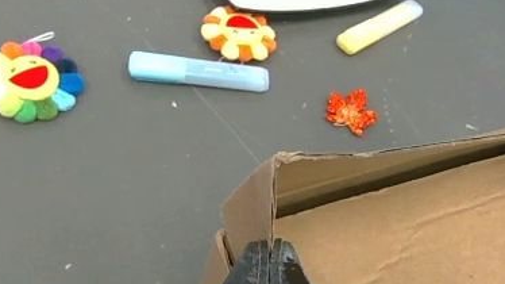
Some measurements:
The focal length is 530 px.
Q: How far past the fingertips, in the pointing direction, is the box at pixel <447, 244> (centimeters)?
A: 3.0 cm along the approach axis.
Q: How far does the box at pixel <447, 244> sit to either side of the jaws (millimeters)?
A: It comes to 66 mm to the right.
